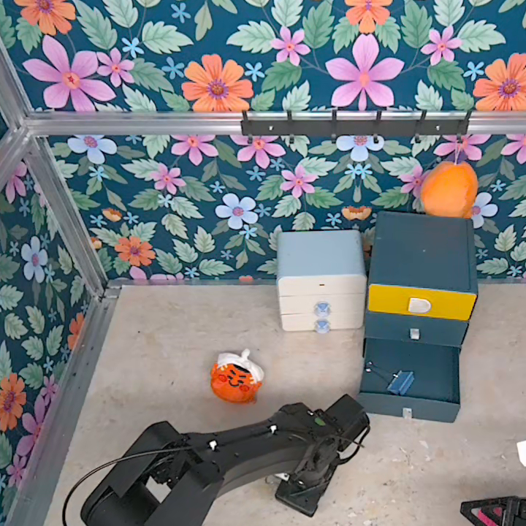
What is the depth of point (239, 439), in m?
0.569
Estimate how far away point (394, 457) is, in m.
0.959
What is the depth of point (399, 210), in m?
1.115
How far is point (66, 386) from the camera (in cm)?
111.8
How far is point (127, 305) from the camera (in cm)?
119.7
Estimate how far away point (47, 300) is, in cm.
108.3
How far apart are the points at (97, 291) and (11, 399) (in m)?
0.363
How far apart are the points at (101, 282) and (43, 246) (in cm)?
19.3
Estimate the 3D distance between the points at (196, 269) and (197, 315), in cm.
12.9
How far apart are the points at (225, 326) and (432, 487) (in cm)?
54.2
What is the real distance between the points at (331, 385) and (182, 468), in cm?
54.7
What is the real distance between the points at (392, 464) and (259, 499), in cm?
24.0
